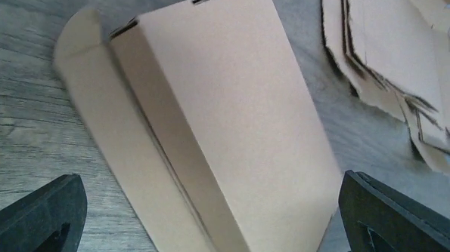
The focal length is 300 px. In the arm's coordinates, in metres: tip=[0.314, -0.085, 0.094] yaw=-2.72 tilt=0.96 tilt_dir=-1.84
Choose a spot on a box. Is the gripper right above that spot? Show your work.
Box: pixel (218, 102)
Where the gripper would land: (105, 178)
Error right in the picture: about 0.047 m
Error up in the picture: about 0.041 m
Picture right, in the arm's axes = (cos(yaw), sin(yaw)) = (cos(-2.72), sin(-2.72)) = (-0.912, -0.409)
Picture up, in the arm's axes = (-sin(yaw), cos(yaw)) = (0.409, -0.912)
Move = error right * picture right + error up * picture up = 0.047 * (-0.912, -0.409) + 0.041 * (0.409, -0.912) = (-0.026, -0.057) m
New position = tip + move = (0.314, -0.085) + (-0.026, -0.057) = (0.288, -0.142) m
Distance to move = sqrt((-0.026)^2 + (-0.057)^2) = 0.063 m
Lined up (within 0.02 m)? 0.063 >= 0.02, so no
